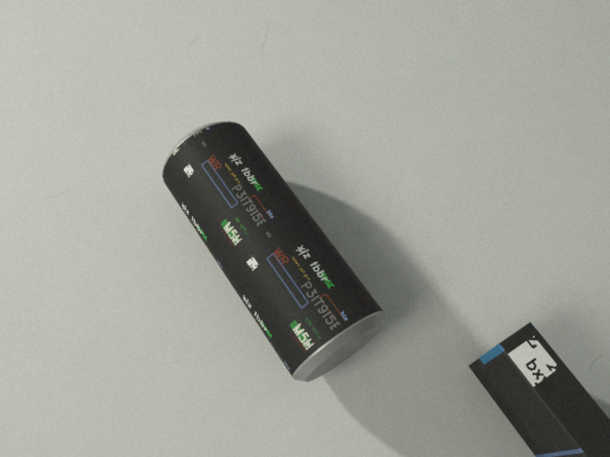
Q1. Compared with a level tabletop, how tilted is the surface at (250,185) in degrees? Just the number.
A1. 11

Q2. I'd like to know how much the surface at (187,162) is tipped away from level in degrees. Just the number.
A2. 30

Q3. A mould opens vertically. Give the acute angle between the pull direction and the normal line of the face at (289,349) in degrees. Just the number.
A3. 58

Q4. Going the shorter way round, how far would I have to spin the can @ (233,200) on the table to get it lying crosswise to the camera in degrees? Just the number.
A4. 56

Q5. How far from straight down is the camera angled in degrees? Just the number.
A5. 24

